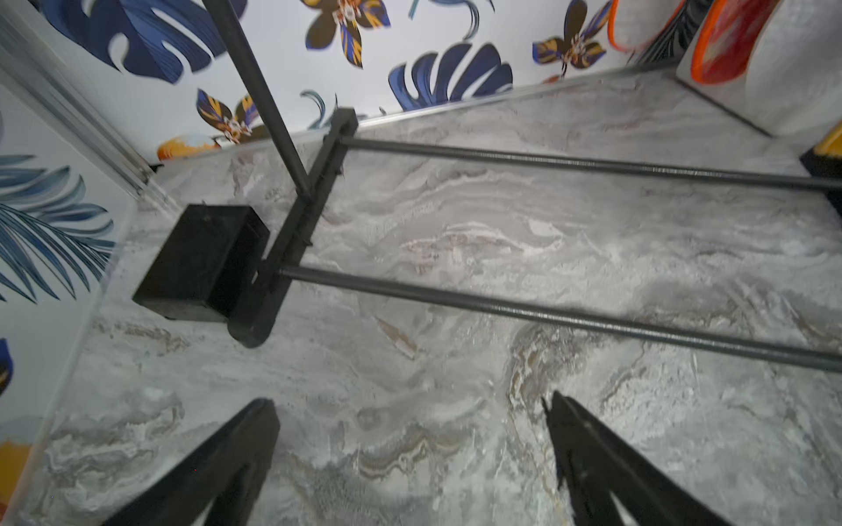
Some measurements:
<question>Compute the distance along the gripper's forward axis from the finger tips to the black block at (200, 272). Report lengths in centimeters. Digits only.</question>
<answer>15.9</answer>
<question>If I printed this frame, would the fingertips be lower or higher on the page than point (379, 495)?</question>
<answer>higher</answer>
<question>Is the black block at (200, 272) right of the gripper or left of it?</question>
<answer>left</answer>
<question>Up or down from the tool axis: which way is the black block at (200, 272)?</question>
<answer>down</answer>
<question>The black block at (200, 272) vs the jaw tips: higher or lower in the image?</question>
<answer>higher</answer>
